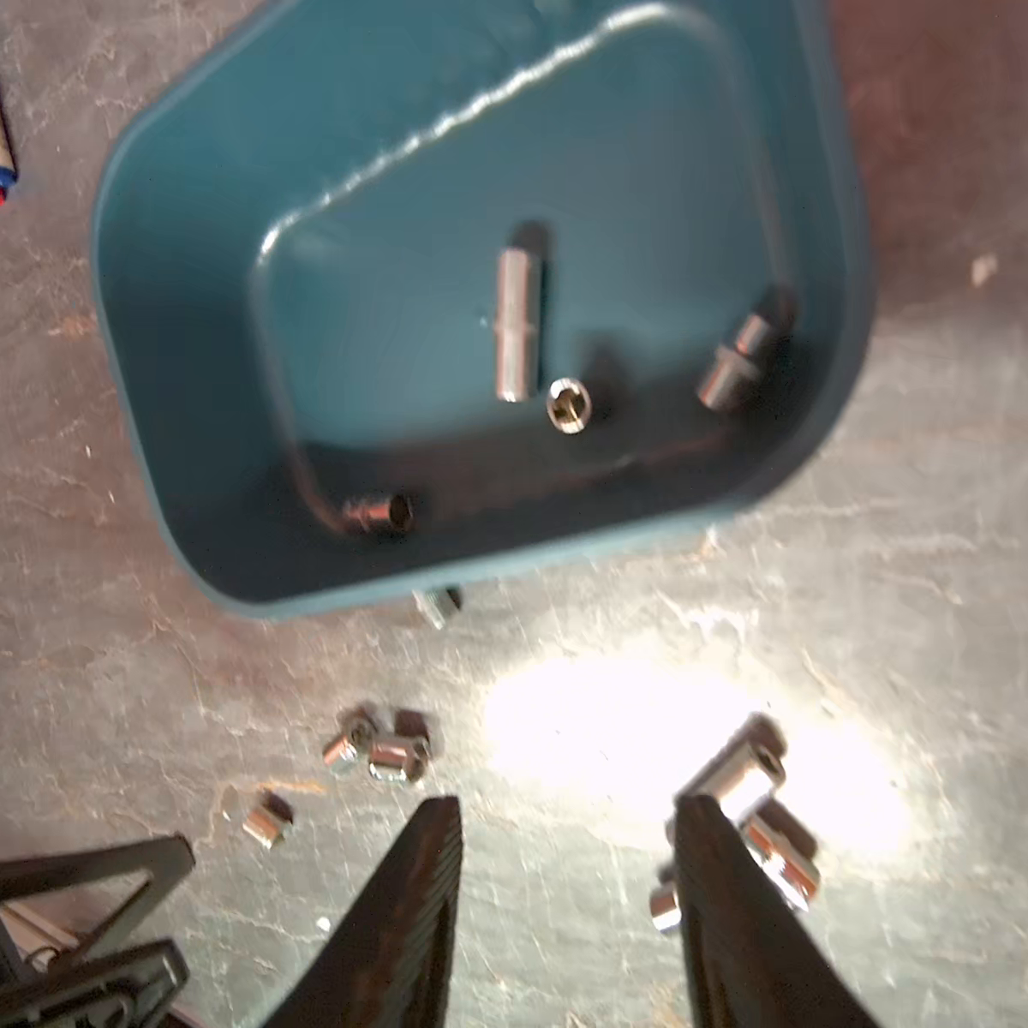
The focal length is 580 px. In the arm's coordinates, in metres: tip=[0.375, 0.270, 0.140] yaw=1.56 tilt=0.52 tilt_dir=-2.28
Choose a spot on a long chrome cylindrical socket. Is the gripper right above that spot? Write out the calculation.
Long chrome cylindrical socket: at (520, 269)
Where the gripper would land: (702, 605)
Gap right in the picture ≈ -0.062 m
Gap up in the picture ≈ 0.109 m
Picture right, in the arm's axes = (cos(yaw), sin(yaw)) = (cos(1.56), sin(1.56)) = (0.011, 1.000)
Picture up, in the arm's axes = (-sin(yaw), cos(yaw)) = (-1.000, 0.011)
Move = gap right * picture right + gap up * picture up = -0.062 * (0.011, 1.000) + 0.109 * (-1.000, 0.011) = (-0.110, -0.061) m
New position = tip + move = (0.375, 0.270) + (-0.110, -0.061) = (0.265, 0.209) m
Length of the move = sqrt((-0.110)^2 + (-0.061)^2) = 0.126 m
Lined up (within 0.02 m)? 0.126 >= 0.02, so no
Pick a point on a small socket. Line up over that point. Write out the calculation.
Small socket: at (565, 397)
Where the gripper would land: (702, 605)
Gap right in the picture ≈ -0.044 m
Gap up in the picture ≈ 0.069 m
Picture right, in the arm's axes = (cos(yaw), sin(yaw)) = (cos(1.56), sin(1.56)) = (0.011, 1.000)
Picture up, in the arm's axes = (-sin(yaw), cos(yaw)) = (-1.000, 0.011)
Move = gap right * picture right + gap up * picture up = -0.044 * (0.011, 1.000) + 0.069 * (-1.000, 0.011) = (-0.069, -0.043) m
New position = tip + move = (0.375, 0.270) + (-0.069, -0.043) = (0.306, 0.227) m
Length of the move = sqrt((-0.069)^2 + (-0.043)^2) = 0.081 m
Lined up to begin with (within 0.02 m)? 0.081 >= 0.02, so no
